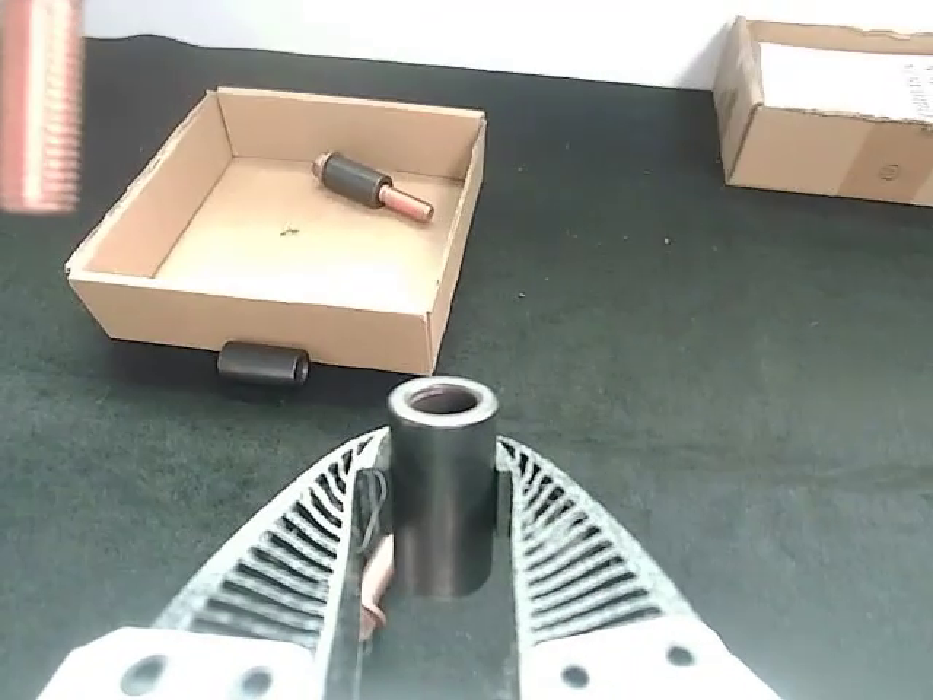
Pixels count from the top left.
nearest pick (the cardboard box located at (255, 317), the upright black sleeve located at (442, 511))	upright black sleeve
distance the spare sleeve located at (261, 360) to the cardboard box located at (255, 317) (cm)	2.0
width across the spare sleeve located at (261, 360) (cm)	1.7
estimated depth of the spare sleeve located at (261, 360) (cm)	28.9
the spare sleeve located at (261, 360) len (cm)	3.9
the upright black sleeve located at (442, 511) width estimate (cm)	1.9
